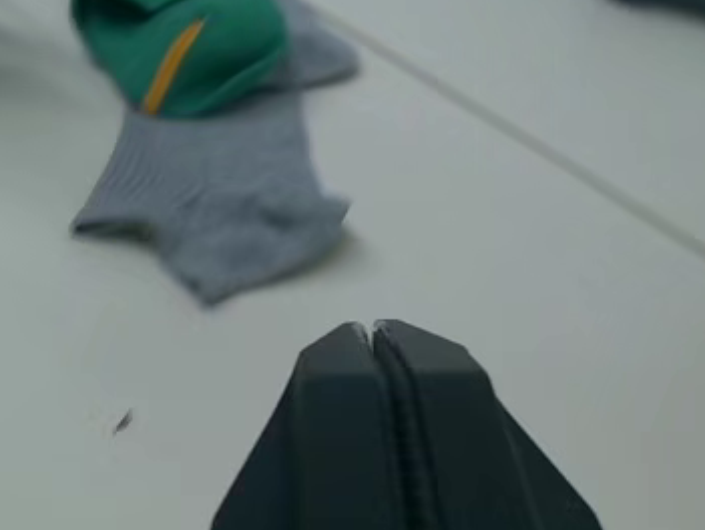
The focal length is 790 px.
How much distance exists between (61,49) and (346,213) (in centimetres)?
17.9

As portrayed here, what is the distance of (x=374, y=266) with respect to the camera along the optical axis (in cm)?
28.3

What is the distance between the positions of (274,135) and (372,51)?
105 mm

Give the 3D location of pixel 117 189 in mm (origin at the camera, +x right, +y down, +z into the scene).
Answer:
(-86, -28, 283)

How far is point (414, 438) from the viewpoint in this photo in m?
0.070

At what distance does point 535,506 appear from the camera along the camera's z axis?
6.6cm

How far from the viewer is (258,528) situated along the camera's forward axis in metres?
0.064

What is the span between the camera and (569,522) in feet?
0.216

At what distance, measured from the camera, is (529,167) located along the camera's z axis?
346 mm

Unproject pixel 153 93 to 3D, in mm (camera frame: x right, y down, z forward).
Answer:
(-78, -67, 301)

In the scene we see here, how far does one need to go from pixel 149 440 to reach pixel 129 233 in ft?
0.290

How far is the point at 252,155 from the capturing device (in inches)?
11.98

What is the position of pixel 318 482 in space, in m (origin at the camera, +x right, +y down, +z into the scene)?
(-0.003, 0.018, 0.064)

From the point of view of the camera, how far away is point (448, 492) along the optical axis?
6.5 cm

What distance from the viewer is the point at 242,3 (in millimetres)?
320

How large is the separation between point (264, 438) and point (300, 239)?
200mm
